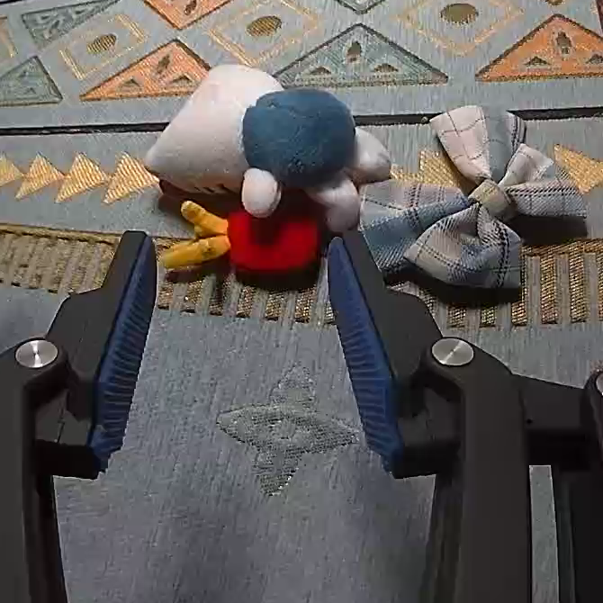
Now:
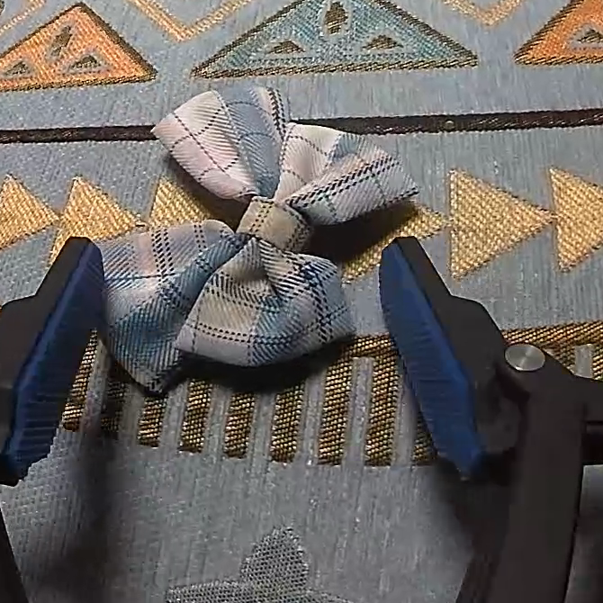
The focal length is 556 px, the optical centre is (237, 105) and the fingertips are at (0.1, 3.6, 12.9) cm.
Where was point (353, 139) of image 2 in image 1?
[360, 129]
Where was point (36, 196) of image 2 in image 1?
[146, 166]
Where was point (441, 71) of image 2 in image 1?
[422, 86]
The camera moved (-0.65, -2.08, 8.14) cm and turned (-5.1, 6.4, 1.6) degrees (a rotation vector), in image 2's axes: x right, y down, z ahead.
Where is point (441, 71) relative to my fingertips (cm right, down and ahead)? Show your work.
Match in image 1: (422, 86)
Lens distortion: small
Corrected for the turn = (422, 86) rotated by (5.1, -6.4, -1.6) degrees = (355, 33)
Shift in x = 355 − 441 = -86 px
Pixels from centre = 355 − 237 = 118 px
Depth = (focal length × move right − pixels from centre × move ahead) / shift = (556 × (-0.65) − 118 × 8.14) / (-86) = (-361.4 − 960.52) / (-86) = -1321.92 / (-86) = 15.4 cm
Right of the camera ≈ 5.9 cm
Down from the camera ≈ -1.0 cm
From the fingertips = (right, down, depth) − fingertips = (5.9, -1.0, 15.4) − (0.1, 3.6, 12.9) = (5.8, -4.6, 2.5) cm
Between the fingers? no
